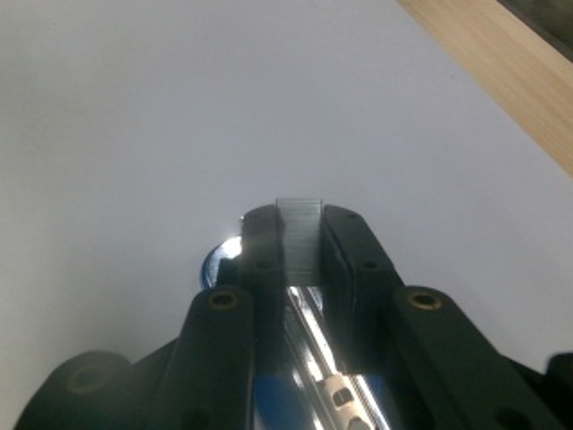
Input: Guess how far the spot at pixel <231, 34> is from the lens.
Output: roughly 257 millimetres
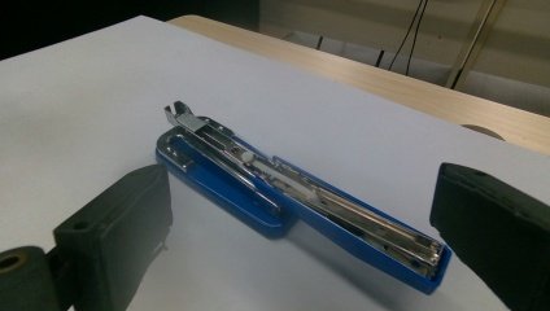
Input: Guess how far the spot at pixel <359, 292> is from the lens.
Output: roughly 157 millimetres
